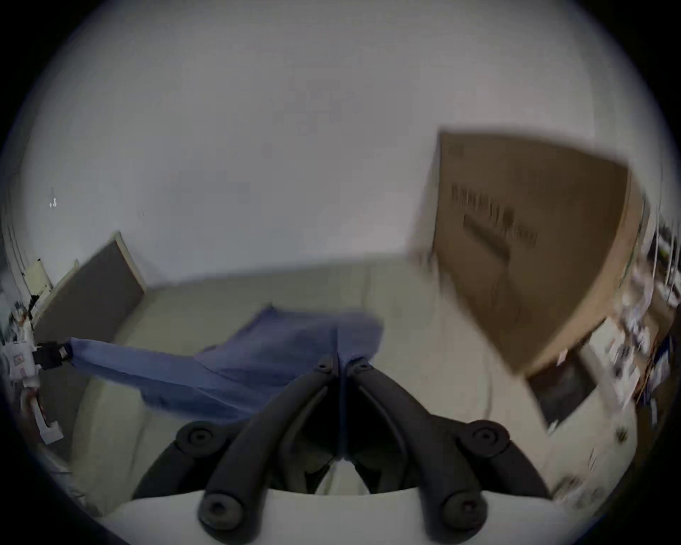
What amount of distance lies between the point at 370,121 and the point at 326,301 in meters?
0.57

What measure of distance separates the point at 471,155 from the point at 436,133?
0.20 metres

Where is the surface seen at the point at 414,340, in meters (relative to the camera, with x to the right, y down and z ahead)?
(0.175, 0.160, 0.437)

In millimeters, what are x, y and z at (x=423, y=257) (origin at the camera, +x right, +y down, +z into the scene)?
(318, -58, 728)

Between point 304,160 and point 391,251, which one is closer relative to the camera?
point 304,160

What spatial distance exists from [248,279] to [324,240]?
32.8 centimetres

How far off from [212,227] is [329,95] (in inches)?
24.83

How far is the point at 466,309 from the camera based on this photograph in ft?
1.61

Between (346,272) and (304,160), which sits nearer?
(304,160)

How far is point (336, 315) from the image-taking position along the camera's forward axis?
525 mm

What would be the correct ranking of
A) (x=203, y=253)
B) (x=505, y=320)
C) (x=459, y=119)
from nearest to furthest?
1. (x=505, y=320)
2. (x=459, y=119)
3. (x=203, y=253)

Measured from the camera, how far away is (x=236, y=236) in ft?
2.32

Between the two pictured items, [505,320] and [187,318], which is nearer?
[505,320]

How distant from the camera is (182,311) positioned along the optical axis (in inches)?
23.52

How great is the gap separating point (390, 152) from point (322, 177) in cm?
23.8

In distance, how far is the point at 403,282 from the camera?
616mm

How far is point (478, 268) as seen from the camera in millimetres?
463

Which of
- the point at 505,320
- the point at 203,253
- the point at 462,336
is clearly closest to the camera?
the point at 505,320

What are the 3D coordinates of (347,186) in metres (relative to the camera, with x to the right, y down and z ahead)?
(0.023, -0.286, 0.630)

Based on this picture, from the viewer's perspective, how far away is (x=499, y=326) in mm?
371

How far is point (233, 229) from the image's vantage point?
68.8cm

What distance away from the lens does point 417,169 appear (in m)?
0.60

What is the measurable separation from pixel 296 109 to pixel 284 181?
241 mm
